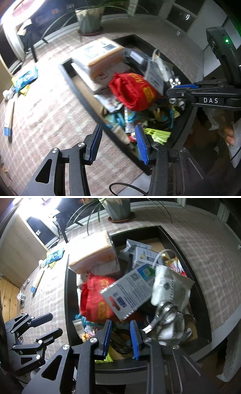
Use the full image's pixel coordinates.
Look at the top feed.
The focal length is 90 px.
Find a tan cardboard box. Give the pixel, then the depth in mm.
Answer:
(104,55), 180 mm

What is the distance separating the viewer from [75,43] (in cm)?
30.6

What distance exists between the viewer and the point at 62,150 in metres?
0.068

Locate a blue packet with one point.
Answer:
[25, 78]

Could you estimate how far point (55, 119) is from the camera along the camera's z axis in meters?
0.193

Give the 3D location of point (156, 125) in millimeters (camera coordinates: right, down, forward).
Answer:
(92, 56, 210)

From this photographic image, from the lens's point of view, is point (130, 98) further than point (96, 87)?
No

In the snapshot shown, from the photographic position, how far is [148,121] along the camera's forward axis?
209 millimetres

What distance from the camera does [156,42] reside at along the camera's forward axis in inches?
15.73

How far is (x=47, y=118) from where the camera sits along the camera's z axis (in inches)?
7.44

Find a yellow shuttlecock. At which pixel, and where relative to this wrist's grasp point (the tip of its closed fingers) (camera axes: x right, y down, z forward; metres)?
[159, 134], offset (0.087, 0.033, 0.047)

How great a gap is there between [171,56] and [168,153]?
1.527 ft

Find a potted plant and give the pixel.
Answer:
(89,19)

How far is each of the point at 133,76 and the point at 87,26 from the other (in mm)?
340

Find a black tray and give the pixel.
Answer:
(84, 96)

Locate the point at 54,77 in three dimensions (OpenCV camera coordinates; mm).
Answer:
(-205, -77, 234)

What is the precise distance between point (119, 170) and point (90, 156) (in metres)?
0.159

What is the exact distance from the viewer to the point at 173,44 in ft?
1.465

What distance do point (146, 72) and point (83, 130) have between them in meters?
0.194

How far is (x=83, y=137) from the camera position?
0.192 meters

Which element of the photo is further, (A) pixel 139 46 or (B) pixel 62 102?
(A) pixel 139 46

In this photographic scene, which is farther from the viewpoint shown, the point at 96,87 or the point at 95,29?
the point at 95,29

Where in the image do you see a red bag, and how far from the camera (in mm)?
(134, 92), 175 mm
